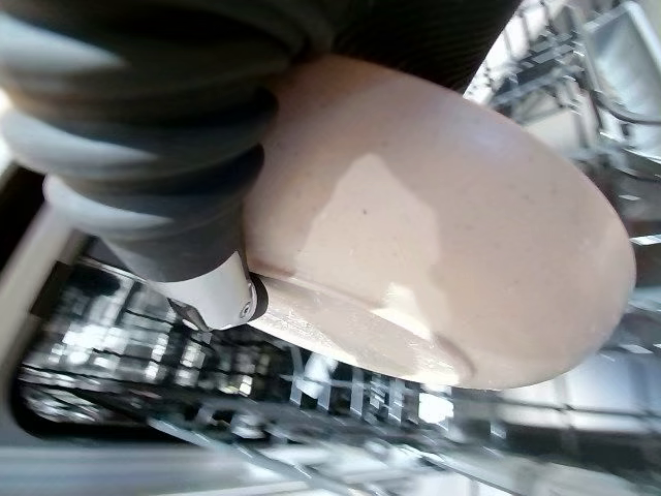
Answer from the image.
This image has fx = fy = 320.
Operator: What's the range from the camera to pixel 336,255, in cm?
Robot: 8.6
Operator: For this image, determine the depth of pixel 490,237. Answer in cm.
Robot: 8.1
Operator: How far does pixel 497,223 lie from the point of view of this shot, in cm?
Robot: 8.0
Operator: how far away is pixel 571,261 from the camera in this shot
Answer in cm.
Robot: 8.5
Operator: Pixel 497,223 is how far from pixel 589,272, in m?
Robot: 0.032
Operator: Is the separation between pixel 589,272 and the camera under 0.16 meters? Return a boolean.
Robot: True
